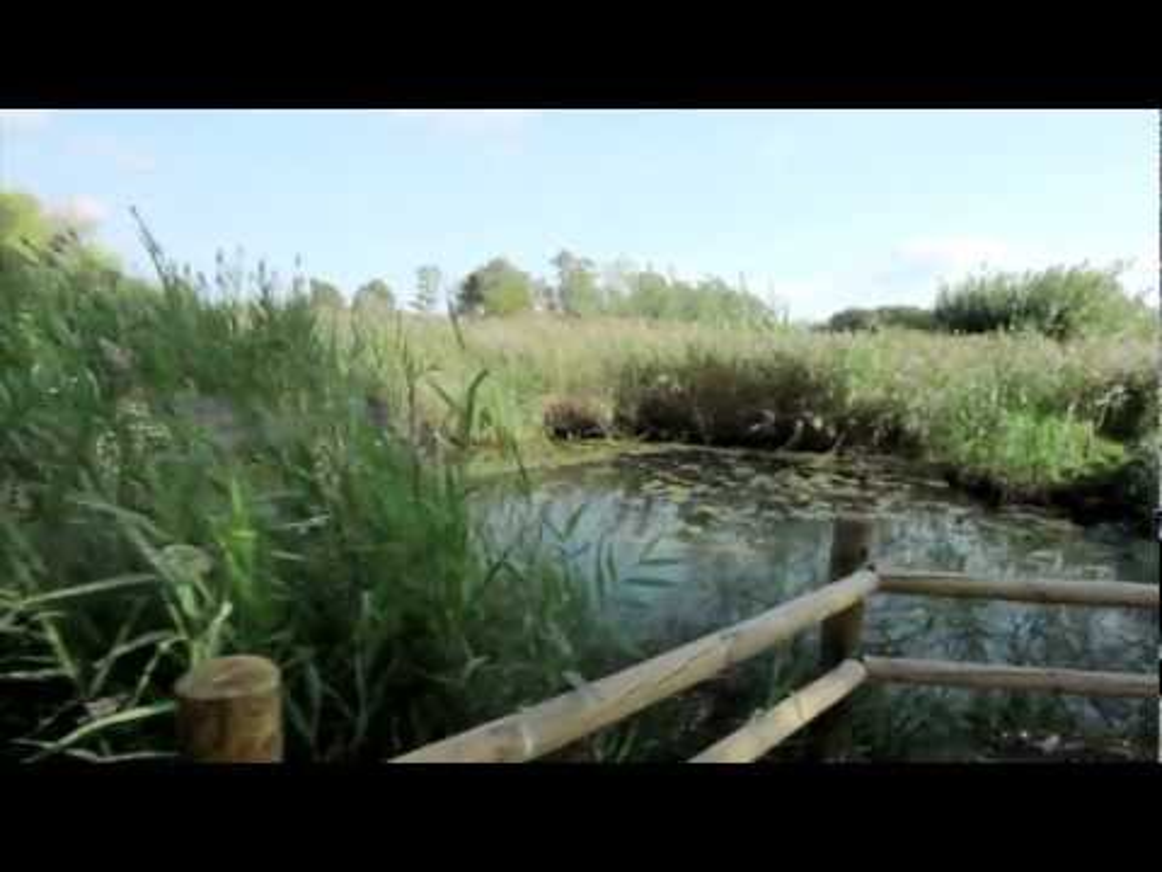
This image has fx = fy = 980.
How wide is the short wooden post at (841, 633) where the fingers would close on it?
0.11 m
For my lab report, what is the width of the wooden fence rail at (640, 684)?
0.09 m
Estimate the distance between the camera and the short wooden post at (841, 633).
3.02 m
